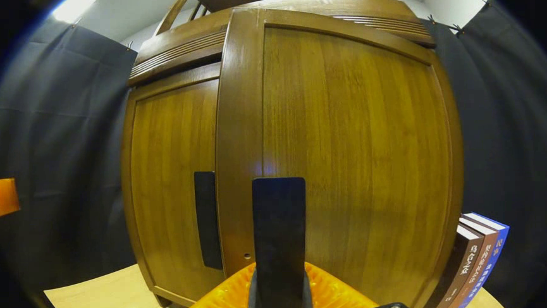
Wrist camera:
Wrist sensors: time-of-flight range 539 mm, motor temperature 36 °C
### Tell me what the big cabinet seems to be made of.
It seems to be made of wood.

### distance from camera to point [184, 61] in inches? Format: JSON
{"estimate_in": 11.3}

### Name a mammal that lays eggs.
The echidna

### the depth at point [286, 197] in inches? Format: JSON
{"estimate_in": 4.2}

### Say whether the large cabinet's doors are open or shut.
The cabinet's doors appear to be shut.

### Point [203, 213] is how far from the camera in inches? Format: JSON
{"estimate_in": 8.7}

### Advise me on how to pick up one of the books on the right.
Grip it firmly by the spine and steady its neighbours.

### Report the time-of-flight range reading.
The time-of-flight range reading is 539 mm.

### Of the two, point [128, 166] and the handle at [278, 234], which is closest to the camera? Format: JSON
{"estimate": "handle at [278, 234]"}

